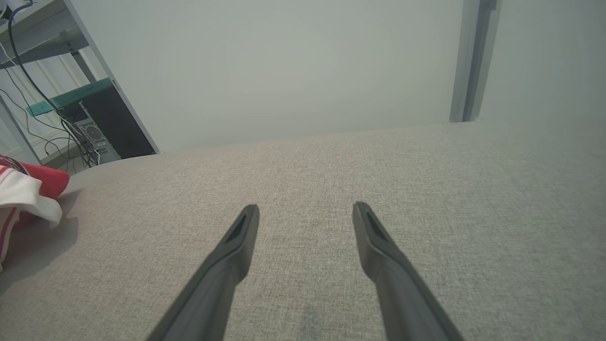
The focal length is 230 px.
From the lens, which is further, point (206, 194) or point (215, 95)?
point (215, 95)

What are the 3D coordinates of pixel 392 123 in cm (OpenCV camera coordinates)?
(23.7, -12.1, 60.6)

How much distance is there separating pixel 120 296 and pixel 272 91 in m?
0.531

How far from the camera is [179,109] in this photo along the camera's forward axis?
0.677 metres

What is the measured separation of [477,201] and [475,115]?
1.612 feet

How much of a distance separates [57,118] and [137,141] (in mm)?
306

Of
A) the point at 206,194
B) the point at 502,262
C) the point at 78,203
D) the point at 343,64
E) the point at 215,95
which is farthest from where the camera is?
the point at 215,95

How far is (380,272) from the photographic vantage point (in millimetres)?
77

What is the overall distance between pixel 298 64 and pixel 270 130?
19.8 centimetres

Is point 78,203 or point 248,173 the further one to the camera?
point 78,203

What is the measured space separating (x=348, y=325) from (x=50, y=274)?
0.303 meters

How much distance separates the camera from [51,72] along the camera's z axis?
143.9cm

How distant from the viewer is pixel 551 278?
0.131 meters

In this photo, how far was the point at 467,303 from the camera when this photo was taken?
0.131 metres

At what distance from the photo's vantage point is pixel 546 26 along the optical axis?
17.48 inches

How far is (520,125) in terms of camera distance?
28.5 centimetres

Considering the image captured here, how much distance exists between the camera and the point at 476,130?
0.297 m

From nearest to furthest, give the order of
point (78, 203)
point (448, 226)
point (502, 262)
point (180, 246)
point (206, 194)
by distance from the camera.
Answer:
point (502, 262)
point (448, 226)
point (180, 246)
point (206, 194)
point (78, 203)

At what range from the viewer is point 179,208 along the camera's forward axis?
0.268m

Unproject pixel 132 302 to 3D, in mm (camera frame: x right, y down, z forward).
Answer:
(-130, 102, 175)

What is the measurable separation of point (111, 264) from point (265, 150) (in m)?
0.226

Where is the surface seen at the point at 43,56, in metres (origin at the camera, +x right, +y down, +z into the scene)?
(-1.123, -0.496, 0.951)

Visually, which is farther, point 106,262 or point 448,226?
point 106,262
